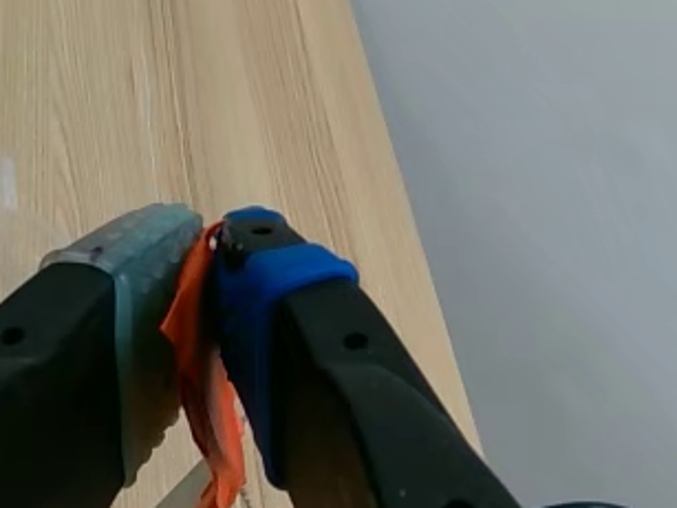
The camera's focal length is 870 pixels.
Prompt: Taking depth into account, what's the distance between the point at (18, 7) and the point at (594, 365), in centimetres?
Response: About 88.3 cm

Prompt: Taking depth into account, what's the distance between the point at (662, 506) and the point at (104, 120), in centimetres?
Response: About 107.8 cm

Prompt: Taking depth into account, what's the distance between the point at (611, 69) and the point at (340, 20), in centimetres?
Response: About 30.3 cm

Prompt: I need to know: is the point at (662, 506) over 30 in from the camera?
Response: Yes

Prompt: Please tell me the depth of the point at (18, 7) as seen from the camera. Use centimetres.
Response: About 59.8 cm

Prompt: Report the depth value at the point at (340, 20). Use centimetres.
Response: About 84.6 cm

